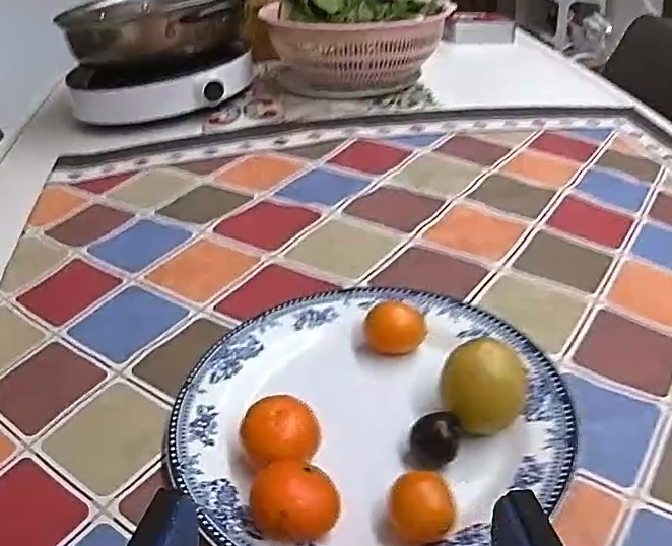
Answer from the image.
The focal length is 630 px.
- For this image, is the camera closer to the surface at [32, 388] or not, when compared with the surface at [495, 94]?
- yes
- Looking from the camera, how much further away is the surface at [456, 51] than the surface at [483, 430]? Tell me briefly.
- That's about 65.9 centimeters.
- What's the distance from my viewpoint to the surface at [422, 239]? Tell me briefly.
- About 48.7 centimeters.
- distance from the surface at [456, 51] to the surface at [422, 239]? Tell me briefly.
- roughly 60.0 centimeters
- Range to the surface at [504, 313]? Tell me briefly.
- Maybe 40.4 centimeters.
